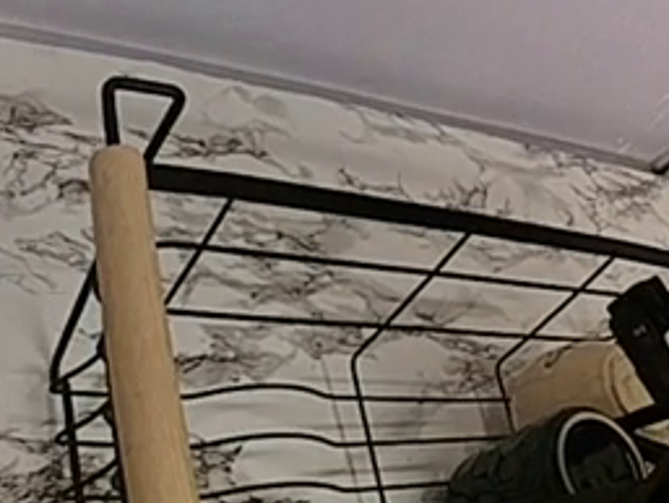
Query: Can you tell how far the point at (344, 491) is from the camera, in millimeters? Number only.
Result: 485
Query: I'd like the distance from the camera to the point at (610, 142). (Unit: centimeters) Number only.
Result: 88.0
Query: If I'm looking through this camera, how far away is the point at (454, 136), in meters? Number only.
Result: 0.740
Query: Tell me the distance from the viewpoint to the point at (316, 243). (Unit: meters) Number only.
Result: 0.584
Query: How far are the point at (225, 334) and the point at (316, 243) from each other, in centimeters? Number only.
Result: 10.9
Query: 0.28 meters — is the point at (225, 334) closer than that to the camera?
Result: No.
